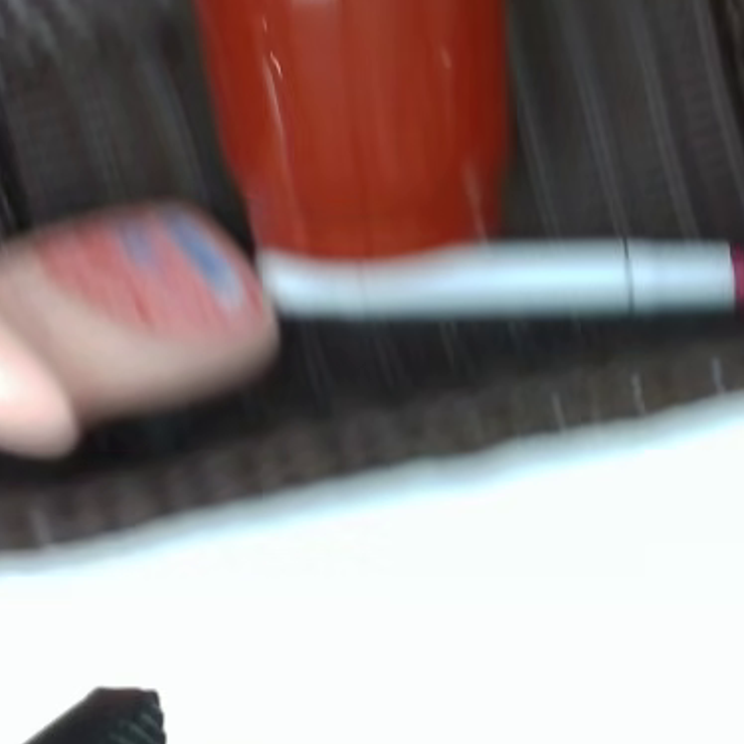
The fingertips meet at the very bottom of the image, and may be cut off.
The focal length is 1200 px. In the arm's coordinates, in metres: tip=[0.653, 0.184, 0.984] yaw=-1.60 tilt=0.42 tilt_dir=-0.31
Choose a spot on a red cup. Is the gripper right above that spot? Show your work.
Red cup: pixel (349, 90)
Where the gripper would land: (435, 525)
Gap right in the image ≈ -0.024 m
Gap up in the image ≈ 0.113 m
Image right, in the arm's axes = (cos(yaw), sin(yaw)) = (cos(-1.60), sin(-1.60)) = (-0.029, -1.000)
Image up, in the arm's axes = (-sin(yaw), cos(yaw)) = (1.000, -0.029)
Move = gap right × image right + gap up × image up = -0.024 × (-0.029, -1.000) + 0.113 × (1.000, -0.029) = (0.114, 0.021) m
New position = tip + move = (0.653, 0.184) + (0.114, 0.021) = (0.767, 0.205) m
Length of the move = √(0.114² + 0.021²) = 0.116 m
Lined up (within 0.02 m)? 0.116 ≥ 0.02, so no
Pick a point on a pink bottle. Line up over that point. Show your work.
Pink bottle: pixel (82, 329)
Where the gripper would land: (435, 525)
Gap right in the image ≈ -0.089 m
Gap up in the image ≈ 0.054 m
Image right, in the arm's axes = (cos(yaw), sin(yaw)) = (cos(-1.60), sin(-1.60)) = (-0.029, -1.000)
Image up, in the arm's axes = (-sin(yaw), cos(yaw)) = (1.000, -0.029)
Move = gap right × image right + gap up × image up = -0.089 × (-0.029, -1.000) + 0.054 × (1.000, -0.029) = (0.057, 0.087) m
New position = tip + move = (0.653, 0.184) + (0.057, 0.087) = (0.710, 0.271) m
Length of the move = √(0.057² + 0.087²) = 0.104 m
Lined up already (within 0.02 m)? 0.104 ≥ 0.02, so no
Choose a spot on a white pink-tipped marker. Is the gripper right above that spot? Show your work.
White pink-tipped marker: pixel (500, 279)
Where the gripper would land: (435, 525)
Gap right in the image ≈ 0.019 m
Gap up in the image ≈ 0.074 m
Image right, in the arm's axes = (cos(yaw), sin(yaw)) = (cos(-1.60), sin(-1.60)) = (-0.029, -1.000)
Image up, in the arm's axes = (-sin(yaw), cos(yaw)) = (1.000, -0.029)
Move = gap right × image right + gap up × image up = 0.019 × (-0.029, -1.000) + 0.074 × (1.000, -0.029) = (0.073, -0.021) m
New position = tip + move = (0.653, 0.184) + (0.073, -0.021) = (0.726, 0.163) m
Length of the move = √(0.073² + (-0.021)²) = 0.076 m
Lined up (within 0.02 m)? 0.076 ≥ 0.02, so no
